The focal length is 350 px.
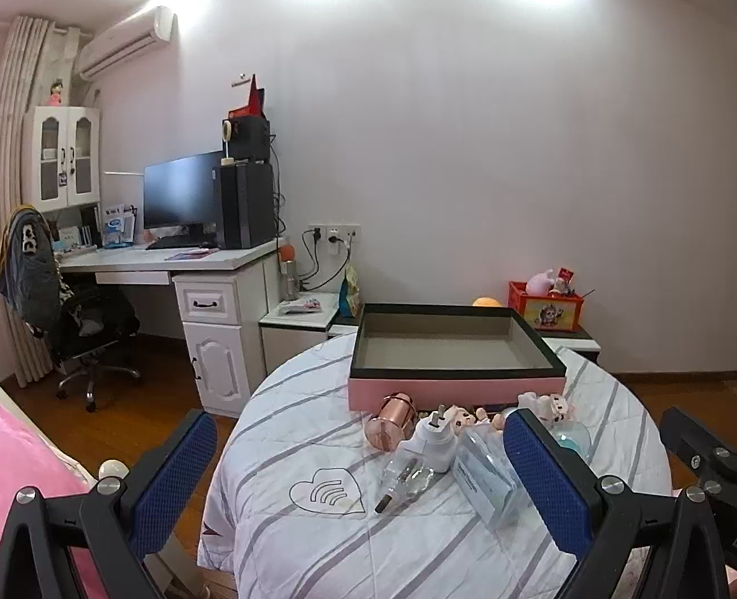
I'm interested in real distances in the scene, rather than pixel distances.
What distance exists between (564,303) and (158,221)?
2061 mm

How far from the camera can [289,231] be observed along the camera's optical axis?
1678mm

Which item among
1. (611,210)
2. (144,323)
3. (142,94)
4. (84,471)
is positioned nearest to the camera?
(84,471)

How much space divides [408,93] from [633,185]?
123.9 centimetres

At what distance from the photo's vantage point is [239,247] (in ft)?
4.548

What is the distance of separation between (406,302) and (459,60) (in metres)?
1.235

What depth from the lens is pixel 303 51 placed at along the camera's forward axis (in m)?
1.394

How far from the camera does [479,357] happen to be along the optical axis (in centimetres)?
53.6

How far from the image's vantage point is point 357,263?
5.492ft

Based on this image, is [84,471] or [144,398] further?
[144,398]

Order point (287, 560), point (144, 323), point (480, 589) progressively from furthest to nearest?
point (144, 323) → point (287, 560) → point (480, 589)

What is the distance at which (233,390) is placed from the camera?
137.1 centimetres

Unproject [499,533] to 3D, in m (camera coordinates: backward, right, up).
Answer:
(-0.227, 0.113, -0.195)

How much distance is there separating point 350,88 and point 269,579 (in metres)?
1.740

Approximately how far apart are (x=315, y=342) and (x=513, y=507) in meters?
1.216

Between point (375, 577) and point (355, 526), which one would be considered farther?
point (355, 526)

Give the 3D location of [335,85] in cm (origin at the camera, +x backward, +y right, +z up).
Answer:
(-143.2, -15.0, 103.5)

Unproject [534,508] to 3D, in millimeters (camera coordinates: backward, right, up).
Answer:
(-247, 155, -189)

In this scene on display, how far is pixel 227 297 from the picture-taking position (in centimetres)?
122.6

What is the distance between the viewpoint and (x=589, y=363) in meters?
0.504

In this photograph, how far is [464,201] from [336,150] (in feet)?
2.110

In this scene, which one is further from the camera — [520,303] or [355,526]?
[520,303]

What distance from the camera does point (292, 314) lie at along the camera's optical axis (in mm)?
1470
